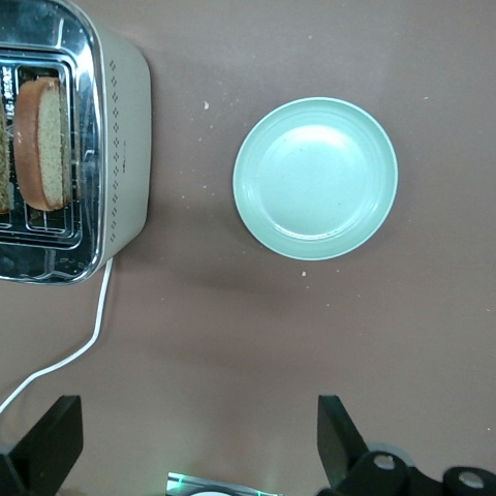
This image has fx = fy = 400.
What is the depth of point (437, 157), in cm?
49.4
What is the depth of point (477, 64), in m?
0.461
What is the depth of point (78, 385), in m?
0.634
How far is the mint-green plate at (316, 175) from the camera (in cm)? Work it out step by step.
Actual size ≈ 19.8 cm
Opposite edges: (234, 178), (397, 178)
Size in pixels = 397 - 234 = 163 px
Depth = focal length × actual size / size in pixels = 400 × 19.8 / 163 = 48.6 cm
